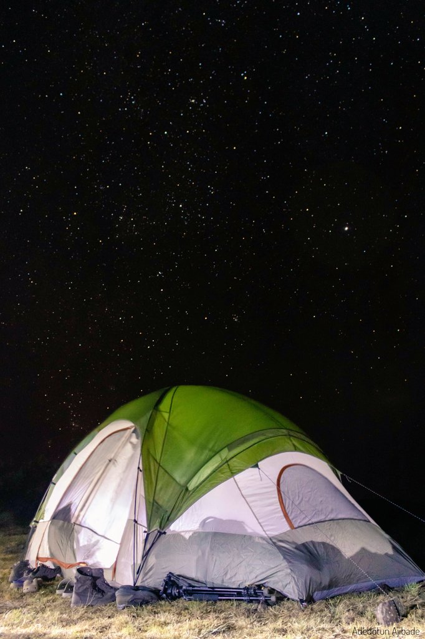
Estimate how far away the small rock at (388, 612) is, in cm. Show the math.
Opposite edges: (375, 612), (401, 612)
Real size ~ 23.5 cm
Apparent size = 401 - 375 = 26 px
Focal length ~ 470 px
Depth = focal length * real size / apparent size = 470 * 23.5 / 26 = 424.8 cm
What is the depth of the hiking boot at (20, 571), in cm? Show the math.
Opposite edges: (25, 559), (13, 584)
Real size ~ 33.3 cm
Apparent size = sqrt((25 - 13)**2 + (584 - 559)**2) = 28 px
Depth = focal length * real size / apparent size = 470 * 33.3 / 28 = 559.0 cm
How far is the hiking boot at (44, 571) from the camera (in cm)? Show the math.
Opposite edges: (32, 571), (61, 575)
Real size ~ 35.8 cm
Apparent size = sqrt((61 - 32)**2 + (575 - 571)**2) = 29 px
Depth = focal length * real size / apparent size = 470 * 35.8 / 29 = 580.2 cm
